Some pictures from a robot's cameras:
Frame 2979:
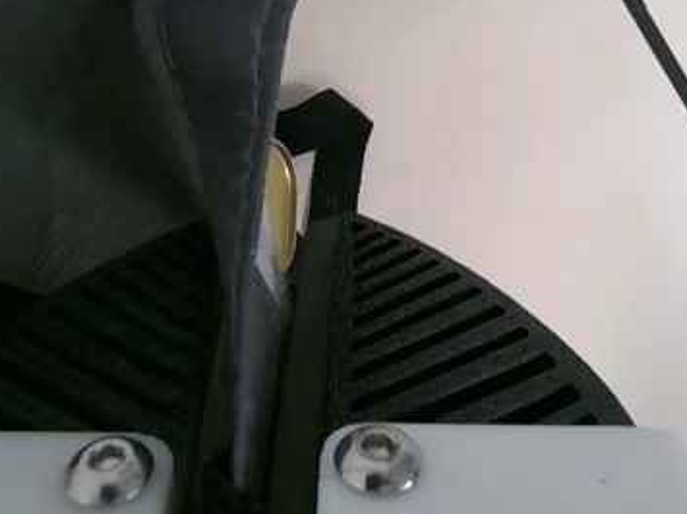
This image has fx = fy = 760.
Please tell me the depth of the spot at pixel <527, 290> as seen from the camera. 37.5 cm
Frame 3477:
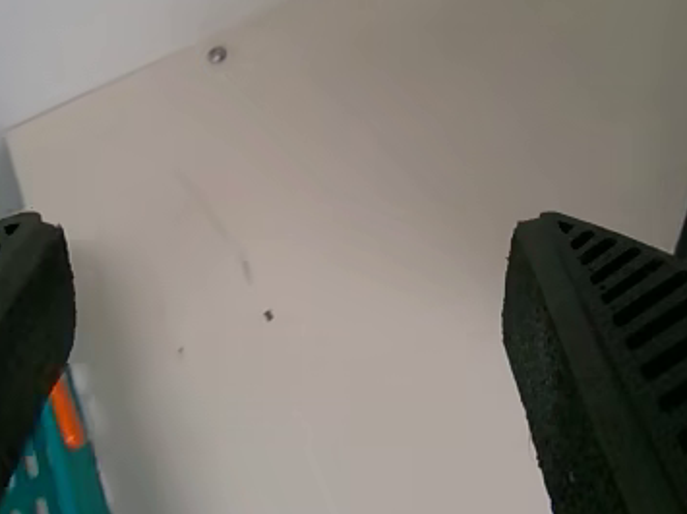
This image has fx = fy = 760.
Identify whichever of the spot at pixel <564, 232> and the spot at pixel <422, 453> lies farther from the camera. the spot at pixel <422, 453>
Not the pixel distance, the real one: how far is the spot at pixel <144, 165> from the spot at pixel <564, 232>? 45.3 cm
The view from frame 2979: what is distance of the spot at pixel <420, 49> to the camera 36.4 cm
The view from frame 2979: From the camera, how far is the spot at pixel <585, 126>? 40.9 cm
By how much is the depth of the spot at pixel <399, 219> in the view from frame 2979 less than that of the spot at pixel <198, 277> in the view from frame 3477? 15.1 cm
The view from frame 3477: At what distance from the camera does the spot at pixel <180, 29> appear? 54.2 cm
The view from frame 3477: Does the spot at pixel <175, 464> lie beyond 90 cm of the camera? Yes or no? no
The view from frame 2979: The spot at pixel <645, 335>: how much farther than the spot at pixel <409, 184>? 6.1 cm
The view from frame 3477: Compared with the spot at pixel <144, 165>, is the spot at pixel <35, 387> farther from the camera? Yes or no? no
